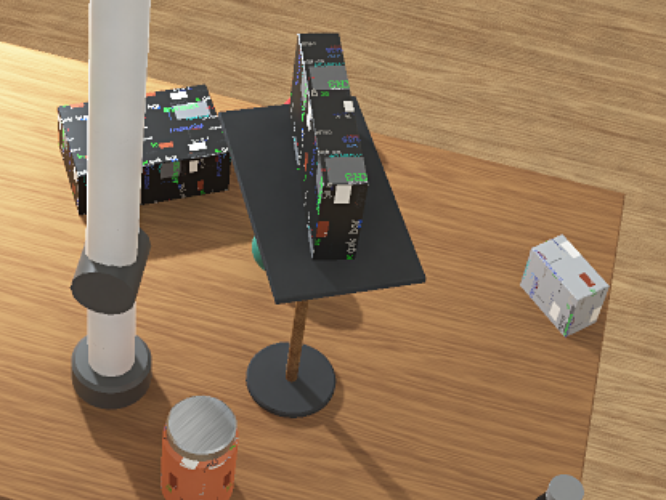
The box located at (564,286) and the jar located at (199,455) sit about 44 cm from each other.
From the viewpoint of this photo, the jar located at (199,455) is 135 cm away.
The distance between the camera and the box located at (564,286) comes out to 157 cm.
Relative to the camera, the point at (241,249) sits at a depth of 163 cm.
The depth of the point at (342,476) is 147 cm.
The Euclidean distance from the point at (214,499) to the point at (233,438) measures 8 cm.
